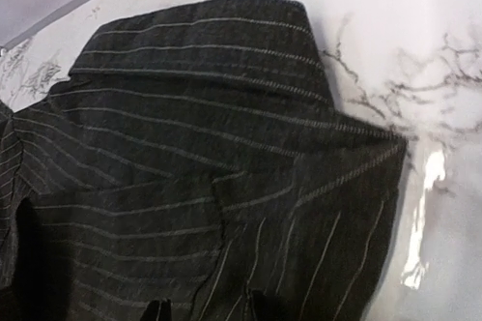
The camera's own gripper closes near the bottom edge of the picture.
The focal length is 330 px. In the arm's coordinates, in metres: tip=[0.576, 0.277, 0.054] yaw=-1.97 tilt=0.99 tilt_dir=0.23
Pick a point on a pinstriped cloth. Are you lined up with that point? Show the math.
Pinstriped cloth: pixel (193, 174)
Where the gripper would land if lowered straight down: (196, 314)
Error right in the image ~ -0.019 m
Error up in the image ~ 0.051 m
Image right, in the arm's axes = (cos(yaw), sin(yaw)) = (cos(-1.97), sin(-1.97)) = (-0.389, -0.921)
Image up, in the arm's axes = (-sin(yaw), cos(yaw)) = (0.921, -0.389)
Move = error right * image right + error up * image up = -0.019 * (-0.389, -0.921) + 0.051 * (0.921, -0.389) = (0.054, -0.002) m
New position = tip + move = (0.576, 0.277) + (0.054, -0.002) = (0.630, 0.275) m
Length of the move = sqrt(0.054**2 + (-0.002)**2) = 0.054 m
Lined up (within 0.02 m)? 0.054 >= 0.02, so no
